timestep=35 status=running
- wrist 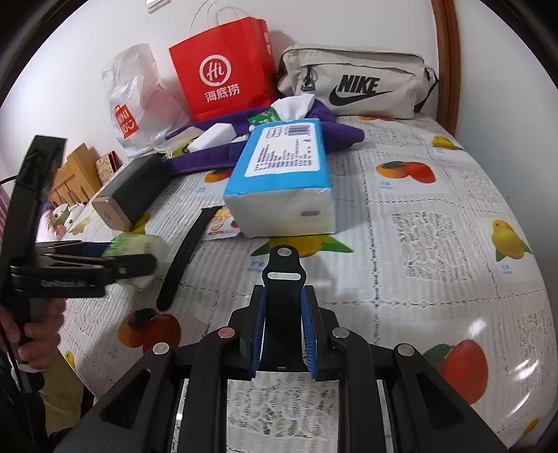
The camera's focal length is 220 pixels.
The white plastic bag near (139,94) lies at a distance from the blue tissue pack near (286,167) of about 51 cm.
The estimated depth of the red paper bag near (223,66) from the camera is 37 cm.
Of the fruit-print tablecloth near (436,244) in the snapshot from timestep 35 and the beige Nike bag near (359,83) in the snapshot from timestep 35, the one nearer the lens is the fruit-print tablecloth.
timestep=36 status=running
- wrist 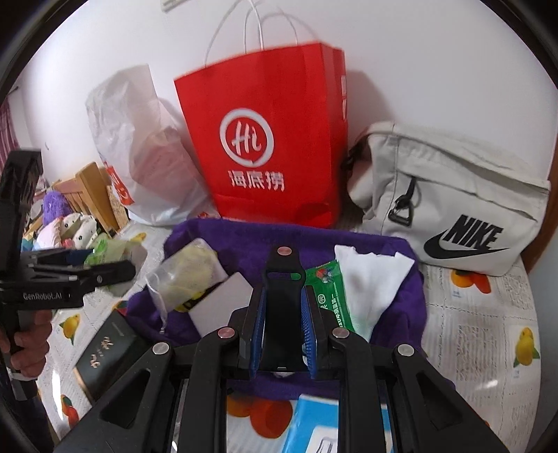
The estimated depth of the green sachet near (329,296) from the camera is 22 cm.
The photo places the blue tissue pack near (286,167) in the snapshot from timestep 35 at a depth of 18 cm.
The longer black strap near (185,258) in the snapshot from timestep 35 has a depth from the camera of 20 cm.
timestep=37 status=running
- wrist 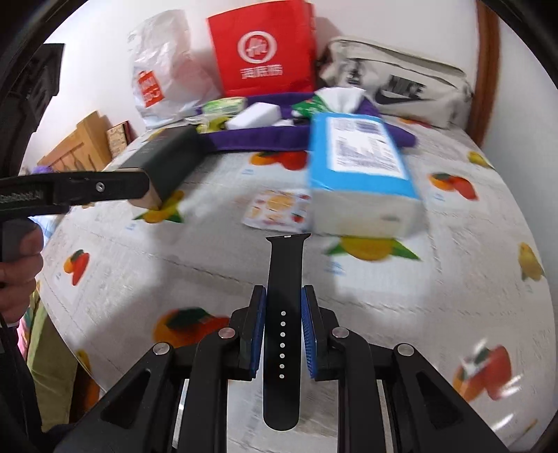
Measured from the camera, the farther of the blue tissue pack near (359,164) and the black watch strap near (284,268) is the blue tissue pack.
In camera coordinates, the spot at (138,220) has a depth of 24 cm.
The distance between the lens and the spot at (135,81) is 36 cm.
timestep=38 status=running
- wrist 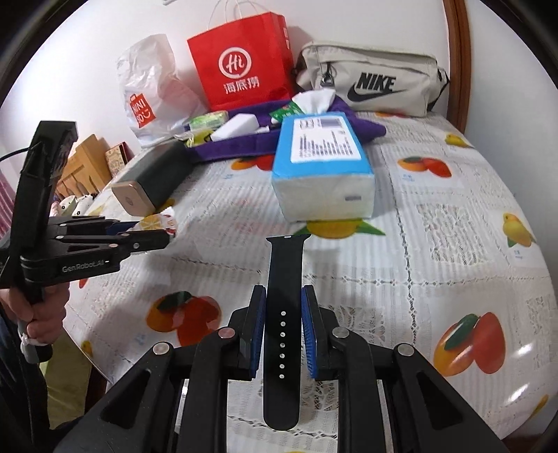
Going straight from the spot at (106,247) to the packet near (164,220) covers 9 cm.
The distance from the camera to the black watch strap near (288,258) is 14 cm.
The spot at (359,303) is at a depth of 15 cm.
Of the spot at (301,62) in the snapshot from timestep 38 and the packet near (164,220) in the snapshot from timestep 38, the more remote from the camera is the spot at (301,62) in the snapshot from timestep 38.
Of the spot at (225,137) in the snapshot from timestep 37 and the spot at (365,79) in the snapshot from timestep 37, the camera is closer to the spot at (225,137) in the snapshot from timestep 37.
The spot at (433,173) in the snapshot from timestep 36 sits 20 cm from the camera.
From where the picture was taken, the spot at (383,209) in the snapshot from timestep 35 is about 20 cm away.
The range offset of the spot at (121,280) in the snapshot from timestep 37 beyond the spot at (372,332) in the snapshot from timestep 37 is 5 cm.
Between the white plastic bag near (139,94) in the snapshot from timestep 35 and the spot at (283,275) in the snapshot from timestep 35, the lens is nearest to the spot at (283,275) in the snapshot from timestep 35.
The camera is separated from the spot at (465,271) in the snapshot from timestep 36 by 24 cm.
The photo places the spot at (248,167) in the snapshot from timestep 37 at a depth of 28 cm.
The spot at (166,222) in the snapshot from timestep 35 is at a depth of 26 cm.
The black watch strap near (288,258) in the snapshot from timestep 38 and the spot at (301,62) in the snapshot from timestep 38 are 54 cm apart.
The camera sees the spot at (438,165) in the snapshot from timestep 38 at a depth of 24 cm.
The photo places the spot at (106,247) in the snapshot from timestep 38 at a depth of 11 cm.
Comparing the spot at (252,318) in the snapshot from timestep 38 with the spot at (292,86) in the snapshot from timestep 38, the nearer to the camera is the spot at (252,318) in the snapshot from timestep 38.
